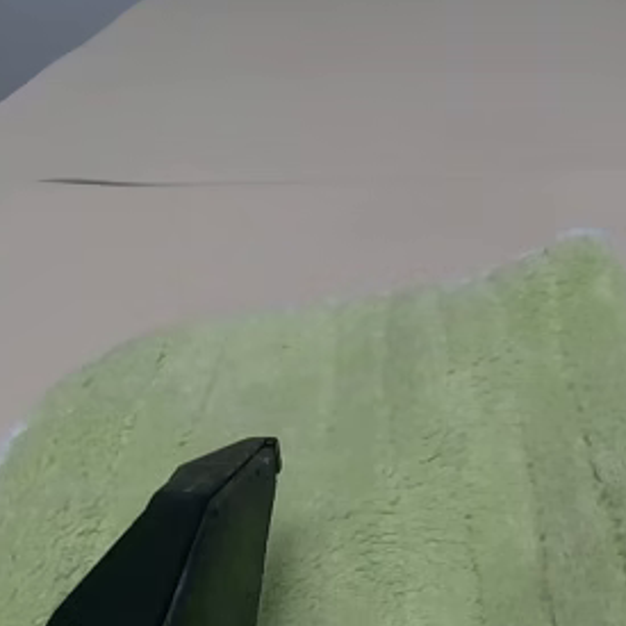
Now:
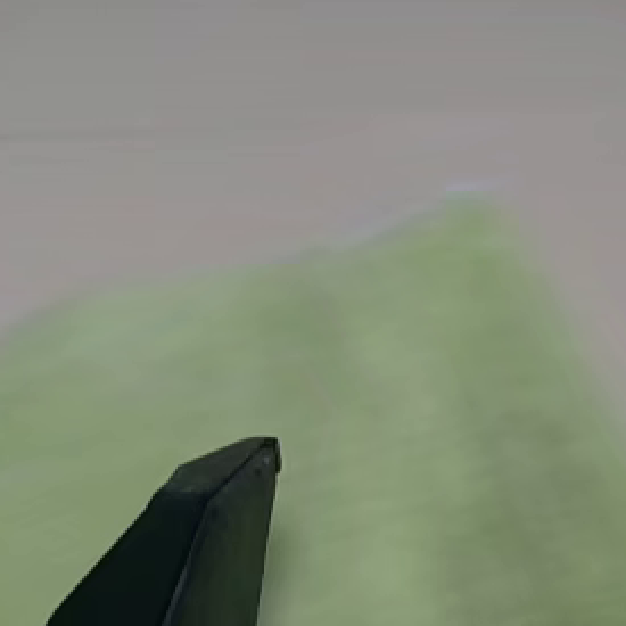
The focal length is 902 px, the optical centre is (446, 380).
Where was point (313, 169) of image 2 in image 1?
[505, 220]
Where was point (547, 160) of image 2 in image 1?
out of view
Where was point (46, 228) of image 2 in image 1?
[245, 262]
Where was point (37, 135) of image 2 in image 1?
[257, 180]
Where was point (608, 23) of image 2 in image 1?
out of view
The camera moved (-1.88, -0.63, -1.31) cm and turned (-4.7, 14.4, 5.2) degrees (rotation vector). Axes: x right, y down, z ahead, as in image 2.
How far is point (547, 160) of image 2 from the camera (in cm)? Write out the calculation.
Same point in image 1: out of view, so can't triangulate
Estimated depth ≈ 37.8 cm
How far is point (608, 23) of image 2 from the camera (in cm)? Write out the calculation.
Same point in image 1: out of view, so can't triangulate
Estimated depth ≈ 52.7 cm
